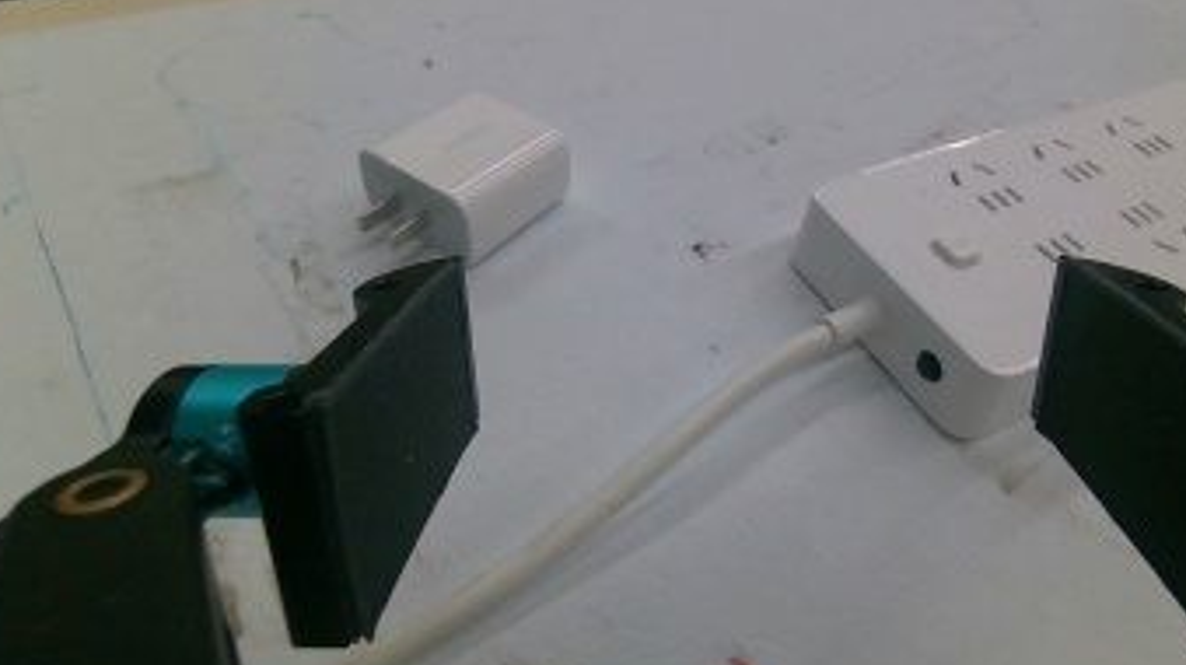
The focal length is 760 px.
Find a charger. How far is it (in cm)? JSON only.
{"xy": [467, 176], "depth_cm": 23.2}
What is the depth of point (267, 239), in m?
0.237
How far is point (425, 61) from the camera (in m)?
0.323
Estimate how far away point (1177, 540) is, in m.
0.077
